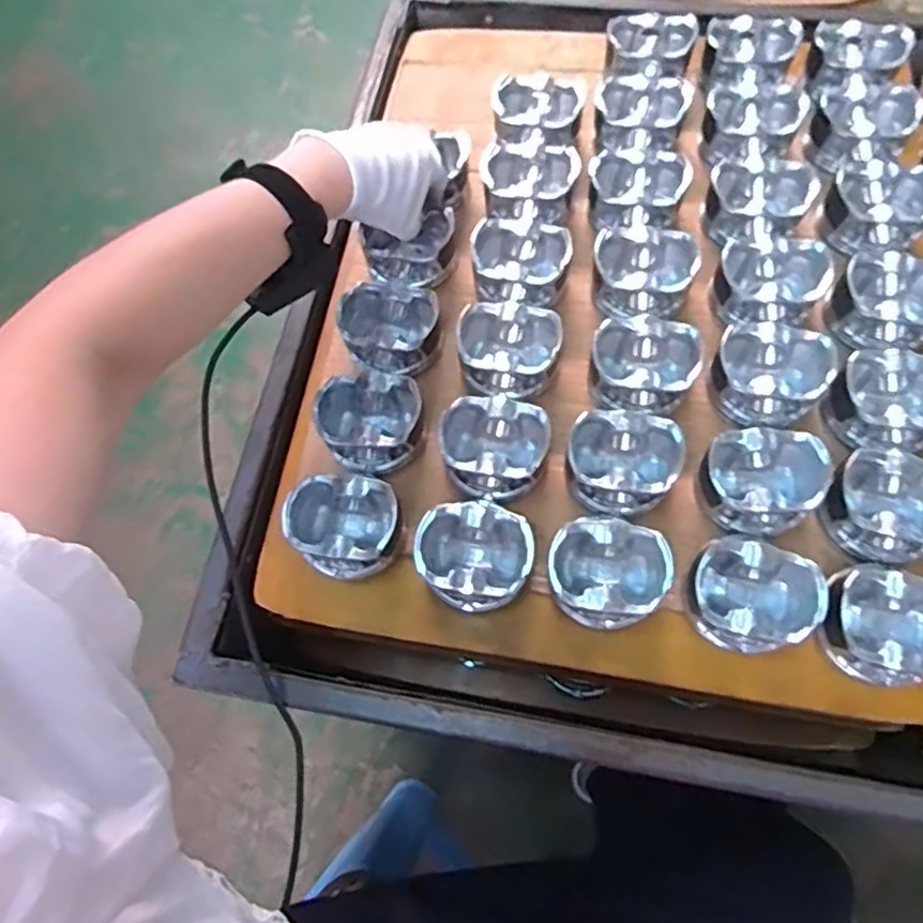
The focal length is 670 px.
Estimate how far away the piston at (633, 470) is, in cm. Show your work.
Opposite edges: (565, 462), (684, 462)
Actual span ≈ 8.9 cm
Span in the image = 684 − 565 = 119 px
Depth = focal length × actual span / span in the image = 670 × 8.9 / 119 = 50.1 cm
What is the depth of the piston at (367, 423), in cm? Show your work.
Opposite edges: (313, 423), (422, 423)
Actual span ≈ 8.7 cm
Span in the image = 422 − 313 = 109 px
Depth = focal length × actual span / span in the image = 670 × 8.7 / 109 = 53.5 cm
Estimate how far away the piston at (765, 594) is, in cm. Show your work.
Opposite edges: (686, 594), (828, 594)
Actual span ≈ 9.9 cm
Span in the image = 828 − 686 = 142 px
Depth = focal length × actual span / span in the image = 670 × 9.9 / 142 = 46.7 cm
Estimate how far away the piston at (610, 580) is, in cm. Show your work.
Opposite edges: (546, 573), (675, 573)
Actual span ≈ 9.1 cm
Span in the image = 675 − 546 = 129 px
Depth = focal length × actual span / span in the image = 670 × 9.1 / 129 = 47.3 cm
